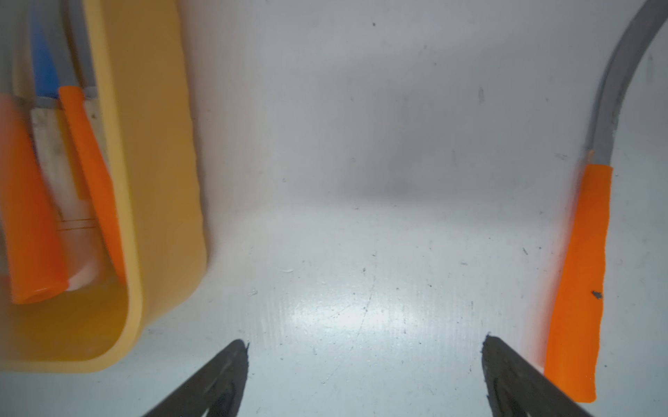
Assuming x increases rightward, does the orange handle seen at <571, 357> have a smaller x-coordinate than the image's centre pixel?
No
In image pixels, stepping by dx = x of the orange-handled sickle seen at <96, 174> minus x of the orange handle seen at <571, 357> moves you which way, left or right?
Left
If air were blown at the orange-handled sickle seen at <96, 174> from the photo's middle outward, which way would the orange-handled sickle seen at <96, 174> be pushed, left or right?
Left
